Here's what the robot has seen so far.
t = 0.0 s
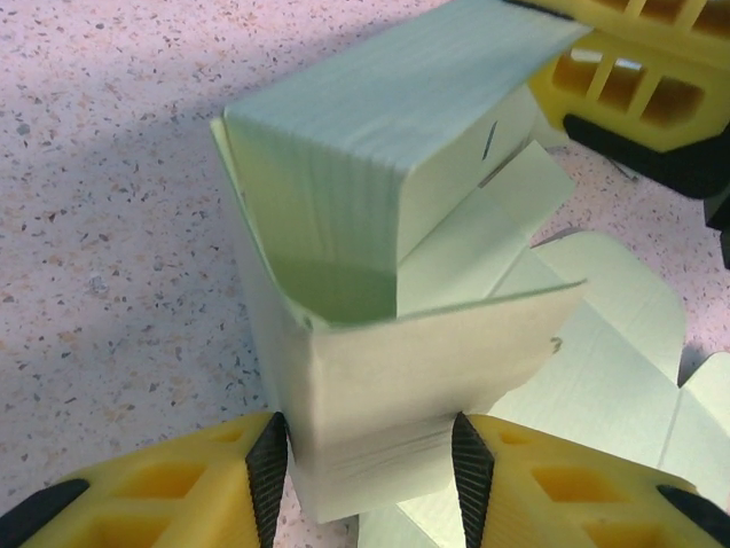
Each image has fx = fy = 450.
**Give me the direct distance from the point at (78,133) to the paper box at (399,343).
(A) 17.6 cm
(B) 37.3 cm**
(A) 17.6 cm

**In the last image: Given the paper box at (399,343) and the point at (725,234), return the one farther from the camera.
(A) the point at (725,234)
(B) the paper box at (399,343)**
(A) the point at (725,234)

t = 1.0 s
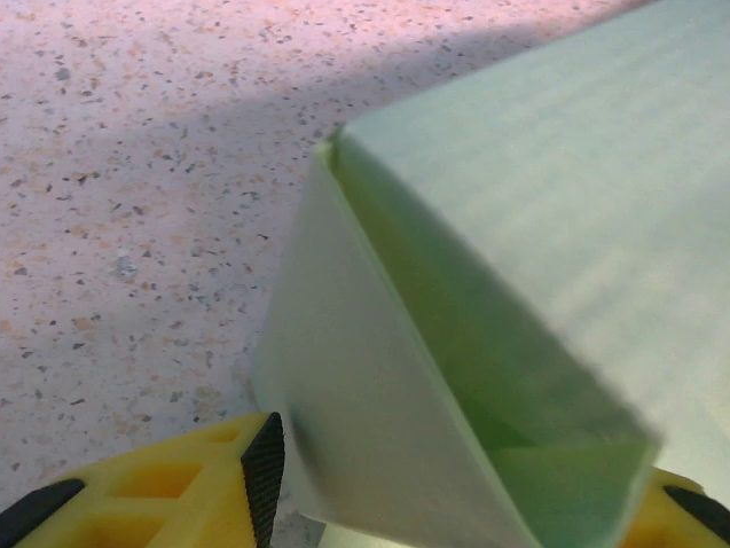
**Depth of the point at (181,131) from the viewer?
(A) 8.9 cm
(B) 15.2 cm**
(B) 15.2 cm

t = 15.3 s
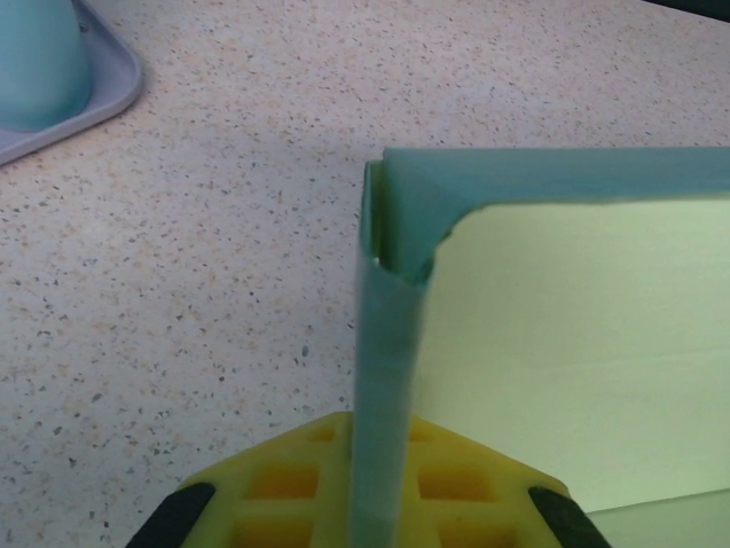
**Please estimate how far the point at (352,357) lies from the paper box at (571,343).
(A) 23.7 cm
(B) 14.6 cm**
(B) 14.6 cm

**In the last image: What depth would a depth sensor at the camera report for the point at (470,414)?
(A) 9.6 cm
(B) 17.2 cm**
(A) 9.6 cm

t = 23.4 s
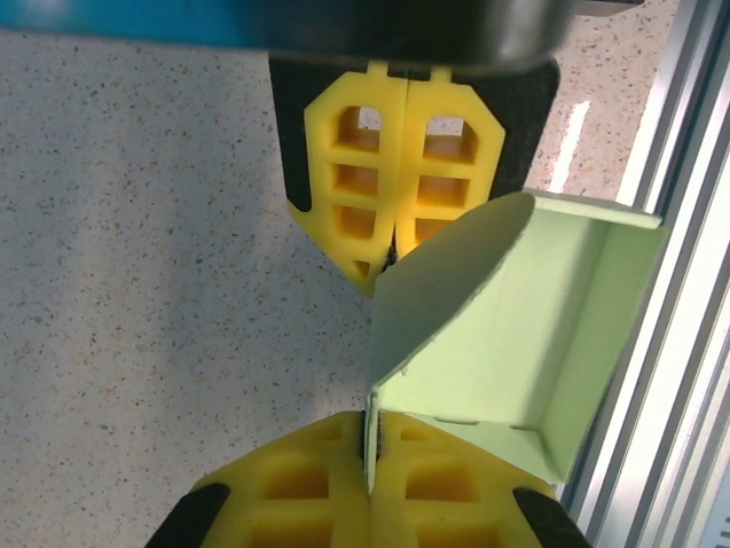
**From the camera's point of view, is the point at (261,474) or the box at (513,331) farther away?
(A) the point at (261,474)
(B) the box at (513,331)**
(B) the box at (513,331)

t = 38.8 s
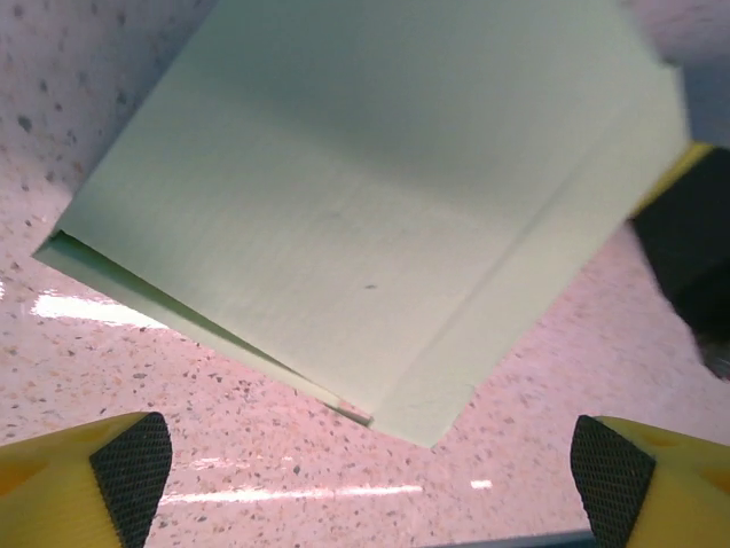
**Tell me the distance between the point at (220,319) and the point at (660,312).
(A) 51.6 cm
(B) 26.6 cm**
(B) 26.6 cm

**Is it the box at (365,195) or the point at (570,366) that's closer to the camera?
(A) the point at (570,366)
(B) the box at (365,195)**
(B) the box at (365,195)

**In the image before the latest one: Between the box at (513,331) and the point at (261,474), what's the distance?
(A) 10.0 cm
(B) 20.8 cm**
(B) 20.8 cm

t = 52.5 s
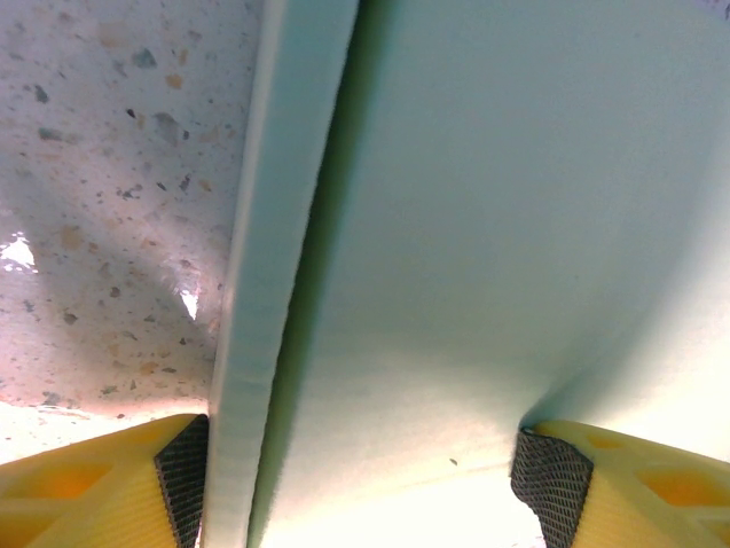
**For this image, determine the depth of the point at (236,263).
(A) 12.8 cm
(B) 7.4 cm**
(B) 7.4 cm

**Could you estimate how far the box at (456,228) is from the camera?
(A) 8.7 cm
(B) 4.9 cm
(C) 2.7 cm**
(A) 8.7 cm

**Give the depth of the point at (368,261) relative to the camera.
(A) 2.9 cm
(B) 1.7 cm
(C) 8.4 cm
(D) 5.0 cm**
(C) 8.4 cm

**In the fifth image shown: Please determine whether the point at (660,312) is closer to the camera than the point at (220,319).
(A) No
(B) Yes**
(A) No

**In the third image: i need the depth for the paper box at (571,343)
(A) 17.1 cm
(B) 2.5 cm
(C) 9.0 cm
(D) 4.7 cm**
(C) 9.0 cm

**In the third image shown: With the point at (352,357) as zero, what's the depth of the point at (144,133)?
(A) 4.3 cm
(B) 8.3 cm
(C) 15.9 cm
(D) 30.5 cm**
(A) 4.3 cm

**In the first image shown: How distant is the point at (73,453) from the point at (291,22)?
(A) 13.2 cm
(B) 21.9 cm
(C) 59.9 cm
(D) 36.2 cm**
(B) 21.9 cm

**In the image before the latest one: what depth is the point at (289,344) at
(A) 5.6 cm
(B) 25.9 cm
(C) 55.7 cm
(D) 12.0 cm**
(D) 12.0 cm

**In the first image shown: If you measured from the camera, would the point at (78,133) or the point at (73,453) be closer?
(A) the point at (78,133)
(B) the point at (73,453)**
(B) the point at (73,453)

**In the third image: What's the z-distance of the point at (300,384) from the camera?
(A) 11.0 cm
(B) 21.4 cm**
(B) 21.4 cm

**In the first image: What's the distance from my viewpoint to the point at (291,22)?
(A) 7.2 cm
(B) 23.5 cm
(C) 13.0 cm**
(B) 23.5 cm

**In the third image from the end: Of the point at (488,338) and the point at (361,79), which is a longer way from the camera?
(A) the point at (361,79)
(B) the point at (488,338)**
(B) the point at (488,338)

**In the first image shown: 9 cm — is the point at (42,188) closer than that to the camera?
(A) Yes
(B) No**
(B) No

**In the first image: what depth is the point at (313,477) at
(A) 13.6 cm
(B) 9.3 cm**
(B) 9.3 cm

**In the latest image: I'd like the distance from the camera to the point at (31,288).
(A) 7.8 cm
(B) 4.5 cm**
(A) 7.8 cm

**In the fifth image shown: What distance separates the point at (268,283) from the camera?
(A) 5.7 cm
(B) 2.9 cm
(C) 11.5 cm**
(C) 11.5 cm

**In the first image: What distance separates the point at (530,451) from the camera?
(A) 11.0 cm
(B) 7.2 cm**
(B) 7.2 cm

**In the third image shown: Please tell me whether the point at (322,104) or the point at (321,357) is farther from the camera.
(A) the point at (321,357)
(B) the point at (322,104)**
(B) the point at (322,104)

